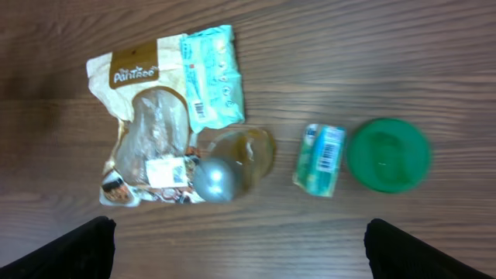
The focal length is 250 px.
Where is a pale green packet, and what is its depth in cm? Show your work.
Position in the image: (322, 144)
Endpoints: (311, 194), (328, 126)
Span in pixels = sqrt((328 - 311)^2 + (194 - 126)^2) = 70 px
Actual span: about 7.3 cm
Distance from the camera = focal length * actual span / span in pixels = 250 * 7.3 / 70 = 26.1 cm
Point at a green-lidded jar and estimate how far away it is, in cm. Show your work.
Position in the image: (388, 152)
Endpoints: (377, 190), (401, 120)
Span in pixels = sqrt((401 - 377)^2 + (190 - 120)^2) = 74 px
Actual span: about 6.3 cm
Distance from the camera = focal length * actual span / span in pixels = 250 * 6.3 / 74 = 21.3 cm
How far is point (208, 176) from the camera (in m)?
0.168
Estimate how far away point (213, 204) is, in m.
0.349
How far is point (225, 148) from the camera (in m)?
0.204
